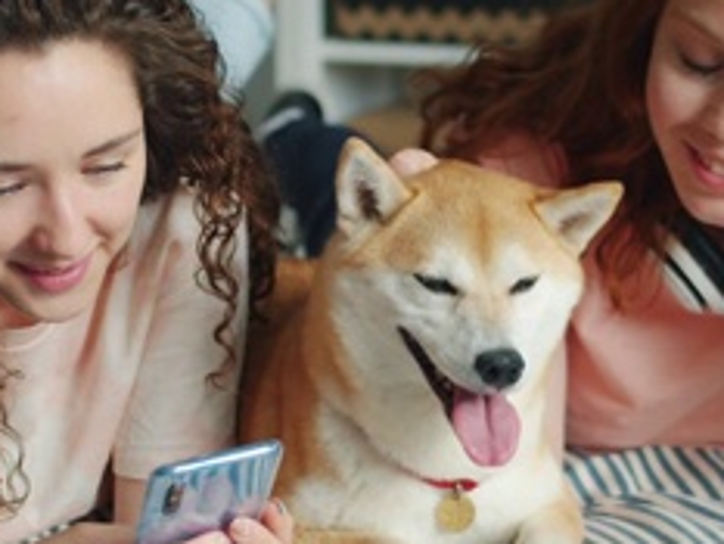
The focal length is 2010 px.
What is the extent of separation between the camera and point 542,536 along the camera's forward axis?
1432mm

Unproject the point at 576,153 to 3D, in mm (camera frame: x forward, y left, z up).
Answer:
(1745, -185, 102)

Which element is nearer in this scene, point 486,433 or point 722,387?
point 486,433

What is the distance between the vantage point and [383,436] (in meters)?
1.42

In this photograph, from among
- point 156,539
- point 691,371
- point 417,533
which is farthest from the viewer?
point 691,371

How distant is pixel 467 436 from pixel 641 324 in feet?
1.41

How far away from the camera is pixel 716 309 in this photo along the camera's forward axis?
5.50 feet

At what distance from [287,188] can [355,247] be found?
2.67 feet

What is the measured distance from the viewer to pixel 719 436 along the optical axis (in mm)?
1793

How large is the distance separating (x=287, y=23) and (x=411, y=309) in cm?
173

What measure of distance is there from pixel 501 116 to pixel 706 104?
0.32m

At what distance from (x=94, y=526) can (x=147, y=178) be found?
0.31m

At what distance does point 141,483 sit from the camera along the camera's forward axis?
1462mm

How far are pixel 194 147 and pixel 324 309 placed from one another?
0.15 m

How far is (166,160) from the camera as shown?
146 cm

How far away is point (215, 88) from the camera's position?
144cm

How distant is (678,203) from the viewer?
66.0 inches

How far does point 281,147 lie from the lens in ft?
7.37

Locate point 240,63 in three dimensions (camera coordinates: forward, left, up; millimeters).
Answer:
(2362, 143, 245)

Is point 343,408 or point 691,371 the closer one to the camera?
point 343,408

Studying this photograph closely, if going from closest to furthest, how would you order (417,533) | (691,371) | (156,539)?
1. (156,539)
2. (417,533)
3. (691,371)

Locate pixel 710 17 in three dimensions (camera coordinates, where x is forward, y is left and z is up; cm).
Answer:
(149, -26, 19)
